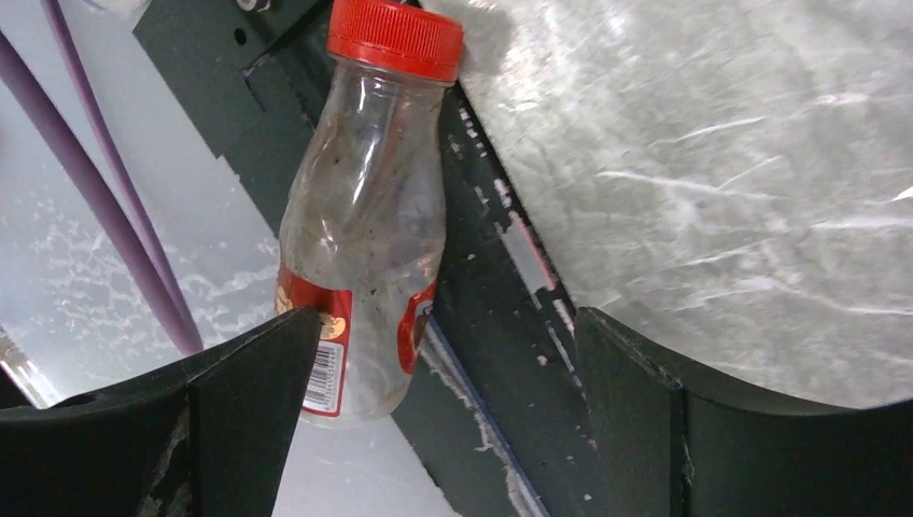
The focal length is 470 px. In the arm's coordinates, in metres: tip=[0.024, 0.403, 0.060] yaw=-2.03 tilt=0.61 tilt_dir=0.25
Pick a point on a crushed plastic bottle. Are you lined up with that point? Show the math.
Crushed plastic bottle: at (363, 221)
Spot straight below the gripper: (499, 260)
Gap right in the image ≈ -0.028 m
Gap up in the image ≈ 0.029 m
Image right, in the arm's axes = (cos(yaw), sin(yaw)) = (cos(-2.03), sin(-2.03)) = (-0.443, -0.896)
Image up, in the arm's axes = (-sin(yaw), cos(yaw)) = (0.896, -0.443)
Move = gap right * image right + gap up * image up = -0.028 * (-0.443, -0.896) + 0.029 * (0.896, -0.443) = (0.038, 0.012) m
Goal = tip + move = (0.024, 0.403) + (0.038, 0.012) = (0.062, 0.415) m
Length of the move = sqrt(0.038^2 + 0.012^2) = 0.040 m
Lined up (within 0.02 m)? 0.040 >= 0.02, so no
